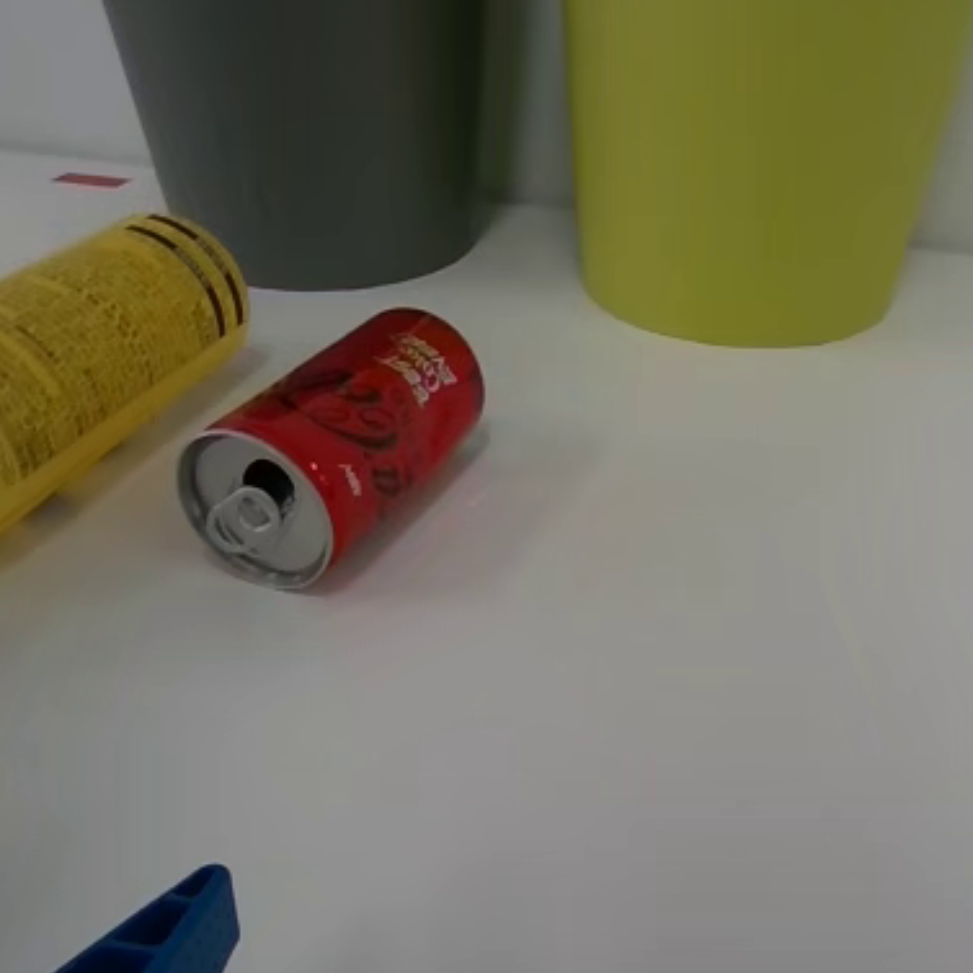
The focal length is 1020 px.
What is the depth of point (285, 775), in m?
0.25
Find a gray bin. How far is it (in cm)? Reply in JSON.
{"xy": [280, 11], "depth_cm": 41.7}
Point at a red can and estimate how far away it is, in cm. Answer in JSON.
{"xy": [334, 445], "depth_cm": 29.0}
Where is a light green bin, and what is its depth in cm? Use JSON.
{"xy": [783, 32], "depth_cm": 37.2}
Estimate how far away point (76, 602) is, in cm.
29.9
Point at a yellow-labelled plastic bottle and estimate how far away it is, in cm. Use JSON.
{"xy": [94, 380], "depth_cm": 32.7}
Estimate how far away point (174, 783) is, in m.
0.25
